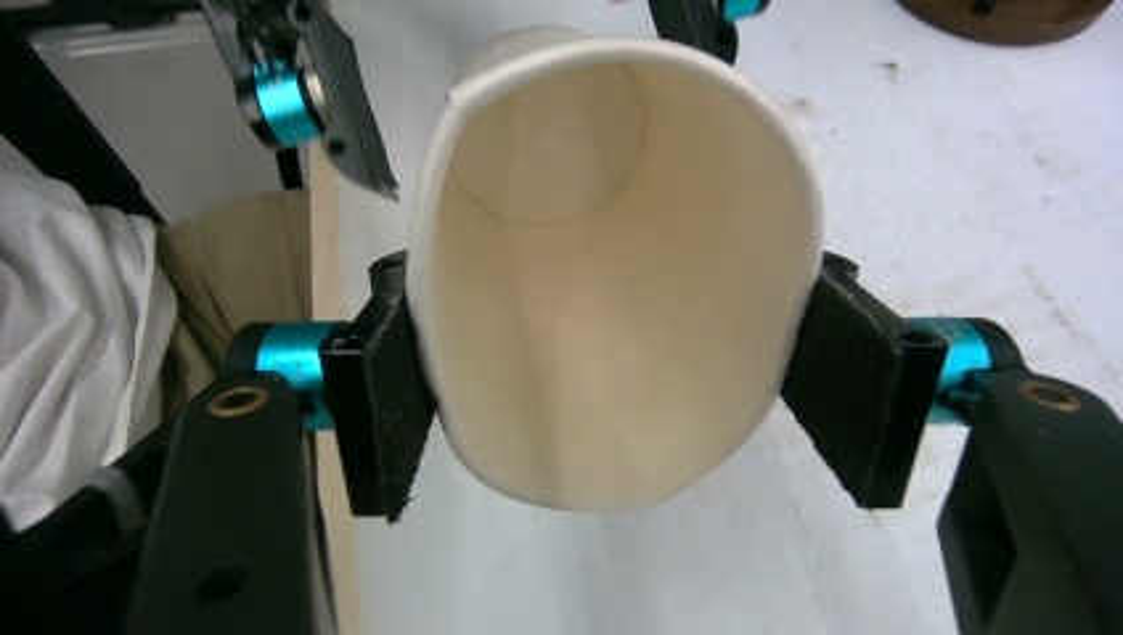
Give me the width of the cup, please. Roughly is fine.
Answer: It's about 64 mm across.
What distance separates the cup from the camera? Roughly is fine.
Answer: Close to 137 mm.
